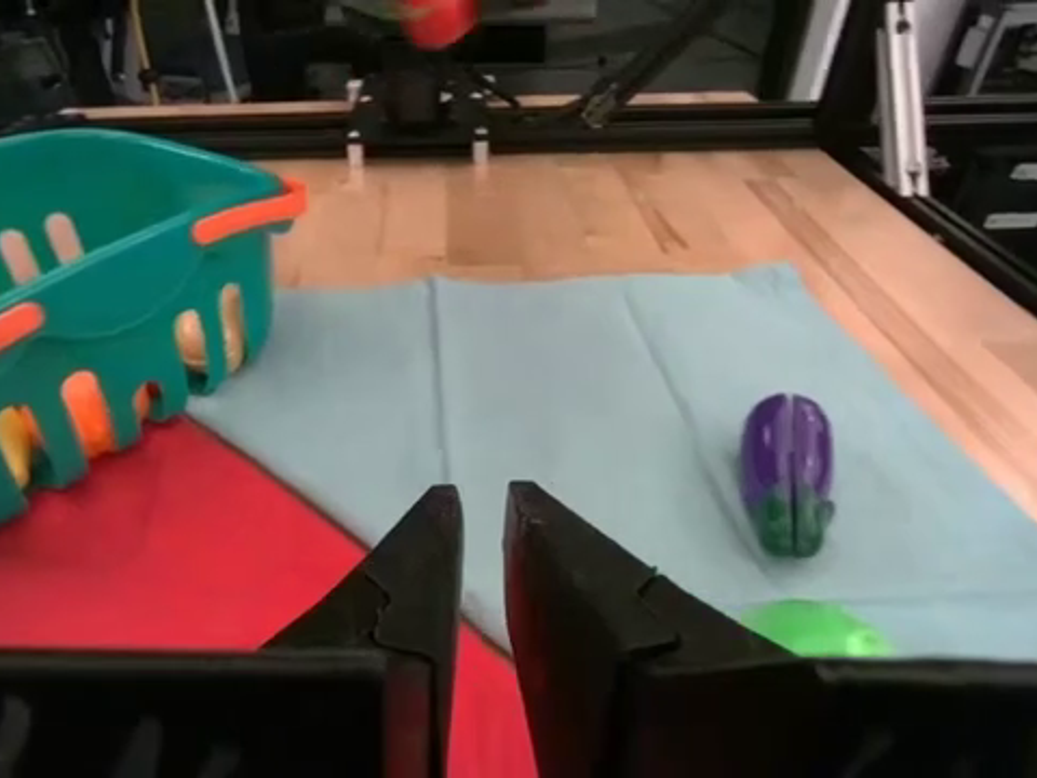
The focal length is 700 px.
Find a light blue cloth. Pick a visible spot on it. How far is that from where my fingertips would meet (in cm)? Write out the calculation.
Where the fingertips would meet: at (484, 518), depth ≈ 11.0 cm
Light blue cloth: at (569, 385), depth ≈ 34.0 cm
Ahead = object depth - fingertip depth = 34.0 - 11.0 = 23.0 cm
Right of the fingertips ≈ 6.3 cm
Down from the fingertips ≈ -2.4 cm
Straight-line distance = √(ahead² + right² + down²) = √(23.0² + 6.3² + (-2.4)²) = 24.0 cm
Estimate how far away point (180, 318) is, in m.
0.31
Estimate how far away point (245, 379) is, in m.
0.35
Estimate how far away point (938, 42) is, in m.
2.81
